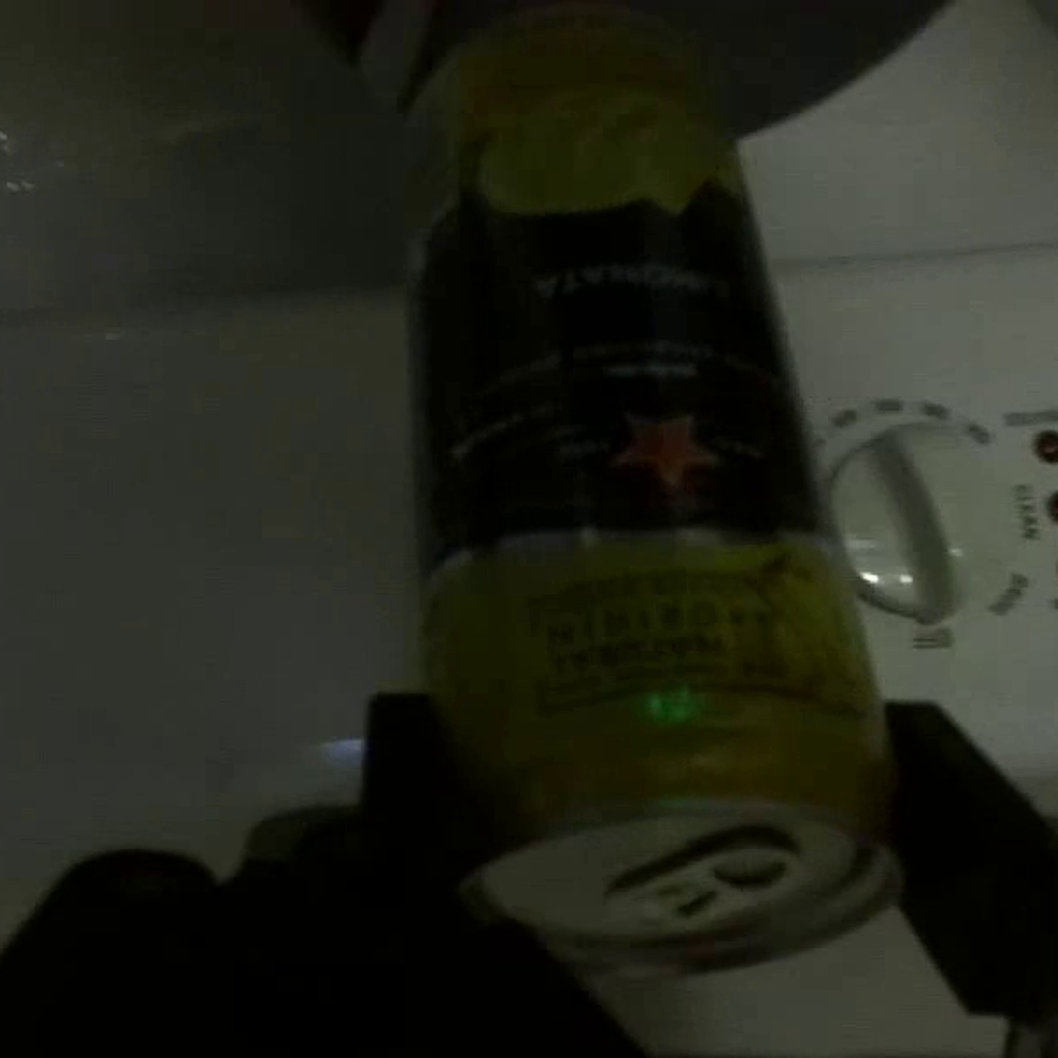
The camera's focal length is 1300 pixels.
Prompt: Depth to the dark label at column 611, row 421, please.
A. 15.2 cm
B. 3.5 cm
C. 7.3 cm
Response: A

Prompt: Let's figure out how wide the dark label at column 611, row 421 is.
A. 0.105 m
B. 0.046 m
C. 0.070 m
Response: B

